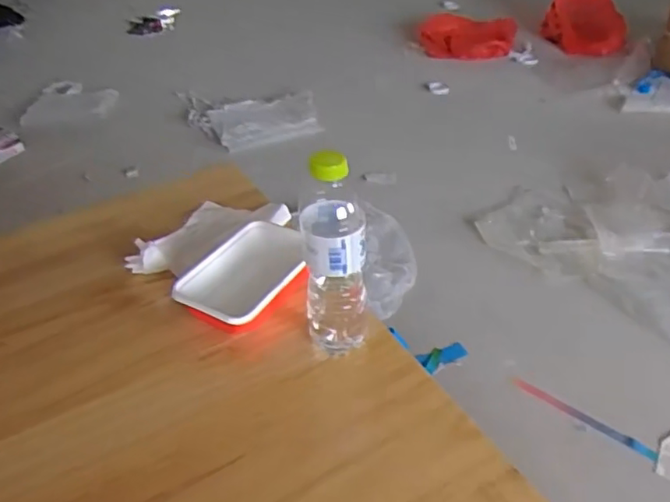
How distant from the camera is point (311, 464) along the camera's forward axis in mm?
544

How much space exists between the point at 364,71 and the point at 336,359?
80.16 inches

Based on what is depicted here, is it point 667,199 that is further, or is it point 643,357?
point 667,199

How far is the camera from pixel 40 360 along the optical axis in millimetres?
670

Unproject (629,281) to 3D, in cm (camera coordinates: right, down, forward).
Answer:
(67.3, 6.9, 135.6)

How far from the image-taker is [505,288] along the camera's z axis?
142.9 cm

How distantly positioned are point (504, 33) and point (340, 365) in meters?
2.18

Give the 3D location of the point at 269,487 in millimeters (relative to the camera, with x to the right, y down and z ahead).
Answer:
(-57, 209, 524)

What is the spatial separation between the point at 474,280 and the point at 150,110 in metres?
1.39

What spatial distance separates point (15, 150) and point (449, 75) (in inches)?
62.94

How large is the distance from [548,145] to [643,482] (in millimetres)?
1145

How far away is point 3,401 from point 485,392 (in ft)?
2.78

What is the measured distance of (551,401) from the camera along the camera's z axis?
1.17m

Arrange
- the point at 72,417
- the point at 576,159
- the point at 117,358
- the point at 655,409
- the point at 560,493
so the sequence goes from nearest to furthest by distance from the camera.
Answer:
the point at 72,417, the point at 117,358, the point at 560,493, the point at 655,409, the point at 576,159

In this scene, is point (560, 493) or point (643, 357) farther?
point (643, 357)

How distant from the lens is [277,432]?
22.54 inches

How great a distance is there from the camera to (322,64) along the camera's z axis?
255.0 cm

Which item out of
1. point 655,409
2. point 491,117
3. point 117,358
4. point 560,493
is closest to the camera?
point 117,358

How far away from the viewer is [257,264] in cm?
74.5

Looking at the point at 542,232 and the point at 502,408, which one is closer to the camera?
the point at 502,408

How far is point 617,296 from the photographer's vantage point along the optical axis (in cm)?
133.3

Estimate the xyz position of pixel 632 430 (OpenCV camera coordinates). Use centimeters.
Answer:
(55.6, 33.6, 111.1)

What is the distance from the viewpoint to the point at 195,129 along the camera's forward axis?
82.22 inches
